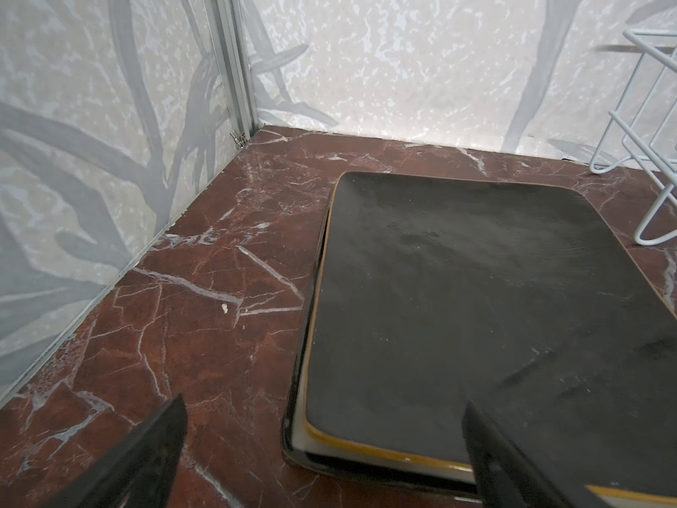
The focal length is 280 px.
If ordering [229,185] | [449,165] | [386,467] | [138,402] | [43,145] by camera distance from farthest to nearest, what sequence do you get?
1. [449,165]
2. [229,185]
3. [43,145]
4. [138,402]
5. [386,467]

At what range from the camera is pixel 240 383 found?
17.7cm

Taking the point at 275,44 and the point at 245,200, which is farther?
the point at 275,44

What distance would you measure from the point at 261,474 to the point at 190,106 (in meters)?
0.381

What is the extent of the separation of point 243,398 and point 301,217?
16.4cm

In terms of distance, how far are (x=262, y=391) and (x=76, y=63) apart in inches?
11.43

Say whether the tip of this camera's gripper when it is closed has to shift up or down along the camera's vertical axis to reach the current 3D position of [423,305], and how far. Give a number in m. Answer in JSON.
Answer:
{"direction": "up", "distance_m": 0.023}

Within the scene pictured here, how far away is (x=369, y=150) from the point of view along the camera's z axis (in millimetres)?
376

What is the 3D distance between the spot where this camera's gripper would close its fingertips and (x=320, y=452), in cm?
4.8

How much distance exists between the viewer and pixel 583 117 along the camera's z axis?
0.366 m

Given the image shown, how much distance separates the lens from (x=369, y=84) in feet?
1.300

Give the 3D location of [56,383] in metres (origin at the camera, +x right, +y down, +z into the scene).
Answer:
(-0.182, 0.078, 0.174)

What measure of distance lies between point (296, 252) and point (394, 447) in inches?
6.45

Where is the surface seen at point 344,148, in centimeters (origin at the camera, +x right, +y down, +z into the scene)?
(0.7, -13.2, 38.1)

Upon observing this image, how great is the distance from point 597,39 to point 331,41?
0.296m

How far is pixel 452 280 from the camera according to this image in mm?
182

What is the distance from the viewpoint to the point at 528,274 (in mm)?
188

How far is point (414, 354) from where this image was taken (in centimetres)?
14.9

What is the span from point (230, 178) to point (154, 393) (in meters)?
0.229

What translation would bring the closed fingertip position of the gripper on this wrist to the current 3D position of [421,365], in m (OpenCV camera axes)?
(0.047, 0.002, 0.052)

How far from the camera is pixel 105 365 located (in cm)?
18.3

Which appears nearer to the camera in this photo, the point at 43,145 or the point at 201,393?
the point at 201,393

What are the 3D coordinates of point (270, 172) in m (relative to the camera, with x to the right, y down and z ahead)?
(-0.084, -0.093, 0.342)

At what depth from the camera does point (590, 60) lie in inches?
13.07

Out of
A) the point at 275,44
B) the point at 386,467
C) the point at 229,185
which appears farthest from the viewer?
the point at 275,44

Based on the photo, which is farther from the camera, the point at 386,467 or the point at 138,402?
the point at 138,402

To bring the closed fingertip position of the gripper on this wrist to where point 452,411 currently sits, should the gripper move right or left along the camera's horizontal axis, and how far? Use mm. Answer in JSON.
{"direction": "right", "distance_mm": 58}
